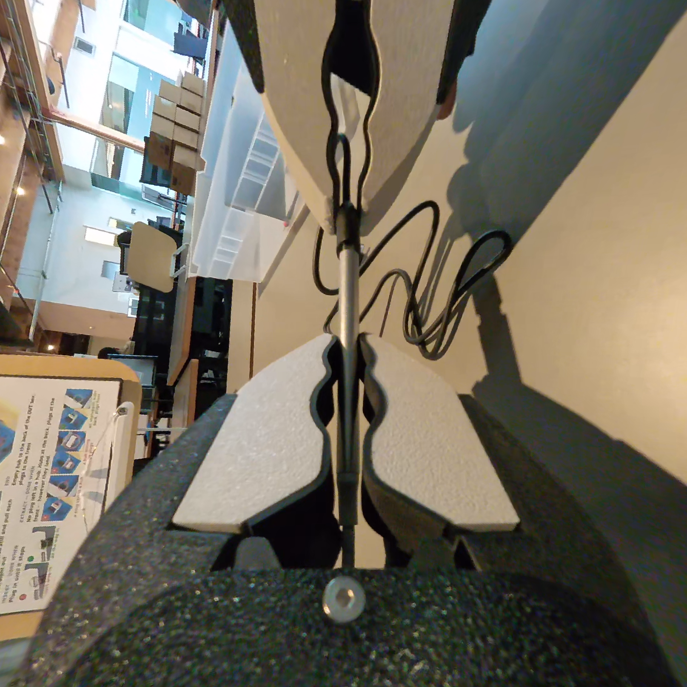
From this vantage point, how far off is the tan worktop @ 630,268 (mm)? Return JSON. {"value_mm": 123}
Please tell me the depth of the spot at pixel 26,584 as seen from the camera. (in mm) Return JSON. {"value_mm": 399}
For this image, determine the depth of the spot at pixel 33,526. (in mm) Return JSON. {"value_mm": 419}
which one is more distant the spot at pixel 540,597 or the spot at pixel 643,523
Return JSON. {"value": "spot at pixel 643,523"}
